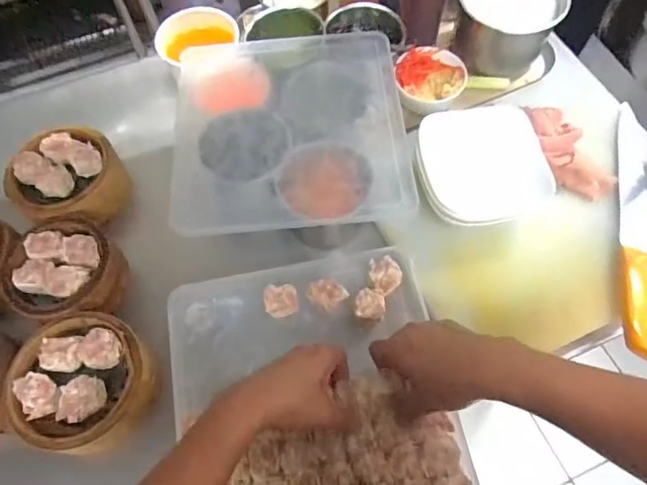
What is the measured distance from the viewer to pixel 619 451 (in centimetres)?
35.5

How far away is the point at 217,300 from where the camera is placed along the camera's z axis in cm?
59.3

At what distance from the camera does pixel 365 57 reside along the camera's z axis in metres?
0.654

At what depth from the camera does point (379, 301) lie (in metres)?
0.558

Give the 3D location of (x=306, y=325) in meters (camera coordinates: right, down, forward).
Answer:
(-0.022, 0.102, 0.585)

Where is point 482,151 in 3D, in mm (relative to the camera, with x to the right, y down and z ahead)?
(200, -115, 606)

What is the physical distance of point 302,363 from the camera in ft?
1.484

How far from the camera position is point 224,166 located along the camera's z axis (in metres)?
0.600

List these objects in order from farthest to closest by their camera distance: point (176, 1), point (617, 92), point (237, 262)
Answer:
point (176, 1)
point (617, 92)
point (237, 262)

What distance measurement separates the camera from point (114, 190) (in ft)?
2.150

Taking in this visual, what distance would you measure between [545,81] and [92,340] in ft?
2.363

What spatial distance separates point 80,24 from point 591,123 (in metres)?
1.675

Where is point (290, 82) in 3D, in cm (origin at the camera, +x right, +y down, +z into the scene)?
(-4.5, -21.8, 65.0)

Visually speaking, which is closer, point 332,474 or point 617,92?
point 332,474

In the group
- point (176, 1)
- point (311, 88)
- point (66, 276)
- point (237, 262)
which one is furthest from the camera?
point (176, 1)

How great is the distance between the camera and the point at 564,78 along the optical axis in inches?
29.00

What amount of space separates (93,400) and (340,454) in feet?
0.869

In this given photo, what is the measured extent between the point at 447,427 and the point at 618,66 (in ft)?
3.962

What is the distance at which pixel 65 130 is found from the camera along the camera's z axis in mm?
650

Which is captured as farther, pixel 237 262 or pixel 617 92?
pixel 617 92

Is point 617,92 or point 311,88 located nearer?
point 311,88

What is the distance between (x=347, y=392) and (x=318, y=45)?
46.5cm

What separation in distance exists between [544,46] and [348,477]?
68.4 centimetres
